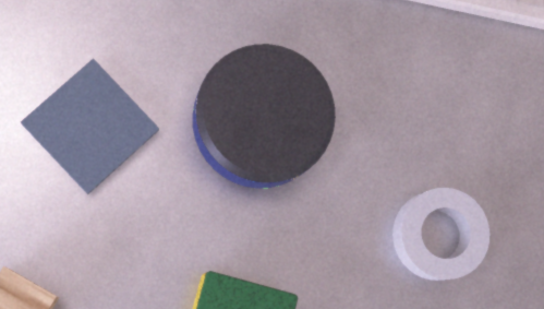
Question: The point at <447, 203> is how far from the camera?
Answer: 59.2cm.

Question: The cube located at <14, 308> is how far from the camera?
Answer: 52.4cm.

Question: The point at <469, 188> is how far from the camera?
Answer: 61.7cm.

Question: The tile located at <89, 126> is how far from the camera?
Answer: 57.4cm.

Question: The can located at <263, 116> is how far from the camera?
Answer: 56.5cm.

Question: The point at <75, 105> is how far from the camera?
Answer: 57.5cm.

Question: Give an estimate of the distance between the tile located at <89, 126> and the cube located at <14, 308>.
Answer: 11.9cm.

